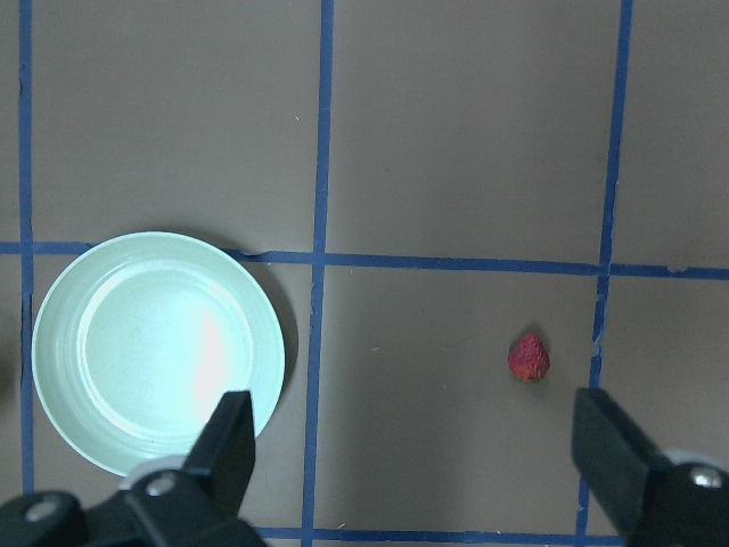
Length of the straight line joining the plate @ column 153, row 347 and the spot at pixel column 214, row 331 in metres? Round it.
0.05 metres

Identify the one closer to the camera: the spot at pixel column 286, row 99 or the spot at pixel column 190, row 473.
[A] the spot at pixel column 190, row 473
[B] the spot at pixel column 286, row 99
A

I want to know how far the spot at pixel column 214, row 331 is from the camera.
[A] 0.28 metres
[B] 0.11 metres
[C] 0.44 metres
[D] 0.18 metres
C

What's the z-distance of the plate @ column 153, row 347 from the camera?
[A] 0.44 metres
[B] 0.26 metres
A

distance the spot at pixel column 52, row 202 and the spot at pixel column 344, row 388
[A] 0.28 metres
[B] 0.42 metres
A

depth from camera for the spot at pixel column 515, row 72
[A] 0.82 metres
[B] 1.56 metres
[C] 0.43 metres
C

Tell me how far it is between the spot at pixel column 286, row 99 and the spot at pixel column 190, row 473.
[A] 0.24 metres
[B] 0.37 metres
B

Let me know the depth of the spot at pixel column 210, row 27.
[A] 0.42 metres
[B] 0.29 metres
A

